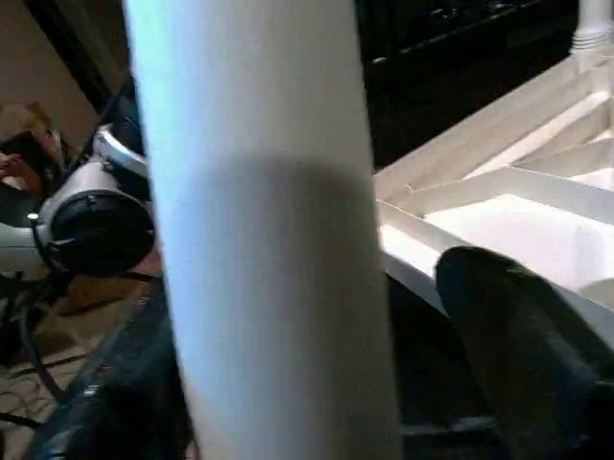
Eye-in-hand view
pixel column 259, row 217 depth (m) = 0.06
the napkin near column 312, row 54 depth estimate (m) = Not found
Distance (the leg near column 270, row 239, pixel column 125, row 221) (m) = 0.20
